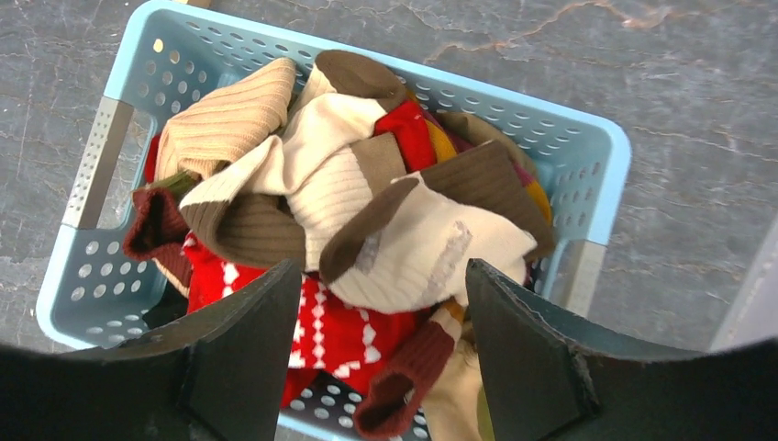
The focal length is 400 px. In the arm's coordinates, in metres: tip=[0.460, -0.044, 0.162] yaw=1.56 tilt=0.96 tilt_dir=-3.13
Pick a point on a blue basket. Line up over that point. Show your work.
Blue basket: pixel (190, 50)
Spot straight below the gripper: (386, 263)
Offset right in the image ≈ -0.136 m
Offset up in the image ≈ 0.142 m
Image right, in the arm's axes = (cos(yaw), sin(yaw)) = (cos(1.56), sin(1.56)) = (0.011, 1.000)
Image up, in the arm's axes = (-sin(yaw), cos(yaw)) = (-1.000, 0.011)
Move = offset right × image right + offset up × image up = -0.136 × (0.011, 1.000) + 0.142 × (-1.000, 0.011) = (-0.143, -0.134) m
Target = tip + move = (0.460, -0.044) + (-0.143, -0.134) = (0.317, -0.178) m
Distance to move = √((-0.143)² + (-0.134)²) = 0.196 m
Lined up to begin with (within 0.02 m)? 0.196 ≥ 0.02, so no
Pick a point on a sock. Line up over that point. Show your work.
Sock: pixel (230, 119)
Spot straight below the gripper: (386, 263)
Offset right in the image ≈ -0.091 m
Offset up in the image ≈ 0.080 m
Image right, in the arm's axes = (cos(yaw), sin(yaw)) = (cos(1.56), sin(1.56)) = (0.011, 1.000)
Image up, in the arm's axes = (-sin(yaw), cos(yaw)) = (-1.000, 0.011)
Move = offset right × image right + offset up × image up = -0.091 × (0.011, 1.000) + 0.080 × (-1.000, 0.011) = (-0.081, -0.090) m
Target = tip + move = (0.460, -0.044) + (-0.081, -0.090) = (0.379, -0.134) m
Distance to move = √((-0.081)² + (-0.090)²) = 0.121 m
Lined up to begin with (within 0.02 m)? 0.121 ≥ 0.02, so no
